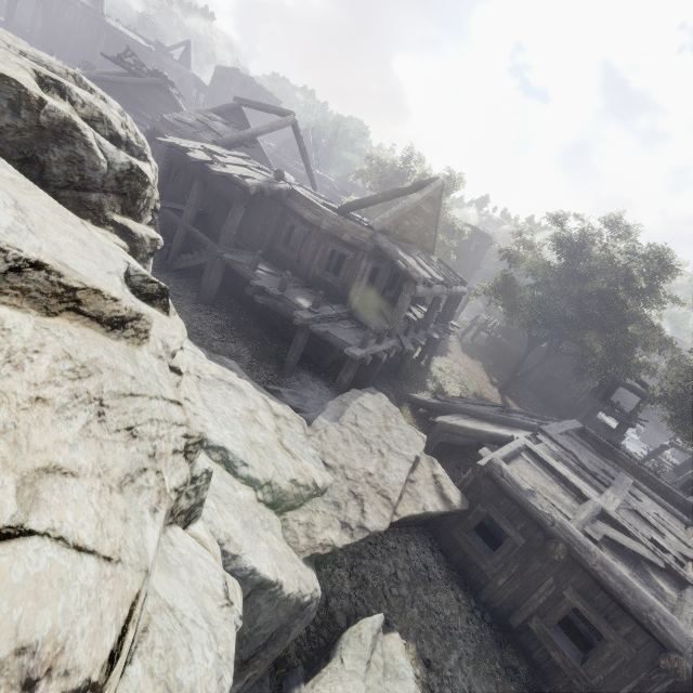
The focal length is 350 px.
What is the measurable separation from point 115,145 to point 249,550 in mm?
6350

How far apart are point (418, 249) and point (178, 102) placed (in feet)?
68.1

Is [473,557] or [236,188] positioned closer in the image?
[473,557]

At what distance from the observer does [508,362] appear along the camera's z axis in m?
32.3

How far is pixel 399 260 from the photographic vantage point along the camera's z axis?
12469 millimetres

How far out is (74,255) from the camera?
2465mm

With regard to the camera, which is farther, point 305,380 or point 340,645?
point 305,380

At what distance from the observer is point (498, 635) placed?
798 cm

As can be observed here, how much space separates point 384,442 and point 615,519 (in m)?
6.04

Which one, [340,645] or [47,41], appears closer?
[340,645]

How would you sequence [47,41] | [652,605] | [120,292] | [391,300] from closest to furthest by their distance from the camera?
[120,292] → [652,605] → [391,300] → [47,41]

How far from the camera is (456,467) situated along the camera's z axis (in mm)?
13430

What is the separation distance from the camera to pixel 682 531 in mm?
10352

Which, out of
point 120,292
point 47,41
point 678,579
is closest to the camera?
point 120,292

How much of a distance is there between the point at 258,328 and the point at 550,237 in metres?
19.5

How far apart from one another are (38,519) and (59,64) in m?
9.87

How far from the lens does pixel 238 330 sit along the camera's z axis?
13.7 meters

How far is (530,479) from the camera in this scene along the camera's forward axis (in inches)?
362

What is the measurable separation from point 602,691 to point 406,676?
442 cm

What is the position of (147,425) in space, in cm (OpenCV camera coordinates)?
(-130, 51, 226)

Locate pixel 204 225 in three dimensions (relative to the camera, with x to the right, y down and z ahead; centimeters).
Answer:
(-690, -585, 1680)

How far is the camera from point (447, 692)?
6.48 m

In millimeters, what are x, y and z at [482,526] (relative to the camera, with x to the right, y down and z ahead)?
(4268, 5662, 10883)
